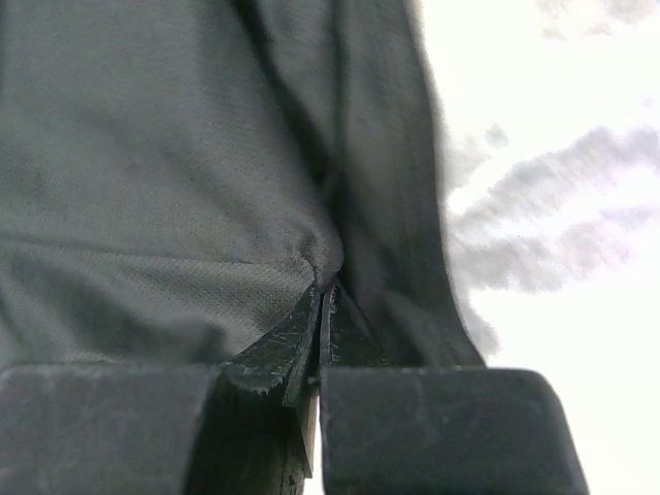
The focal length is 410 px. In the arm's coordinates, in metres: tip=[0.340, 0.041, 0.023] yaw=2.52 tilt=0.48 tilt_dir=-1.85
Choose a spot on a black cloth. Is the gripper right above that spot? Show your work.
Black cloth: pixel (209, 155)
Spot straight below the gripper: (328, 283)
Gap right in the image ≈ -0.039 m
Gap up in the image ≈ 0.049 m
Image right, in the arm's axes = (cos(yaw), sin(yaw)) = (cos(2.52), sin(2.52)) = (-0.813, 0.582)
Image up, in the arm's axes = (-sin(yaw), cos(yaw)) = (-0.582, -0.813)
Move = gap right * image right + gap up * image up = -0.039 * (-0.813, 0.582) + 0.049 * (-0.582, -0.813) = (0.003, -0.063) m
Goal = tip + move = (0.340, 0.041) + (0.003, -0.063) = (0.343, -0.022) m
Distance to move = sqrt(0.003^2 + (-0.063)^2) = 0.063 m
Lined up (within 0.02 m)? 0.063 >= 0.02, so no
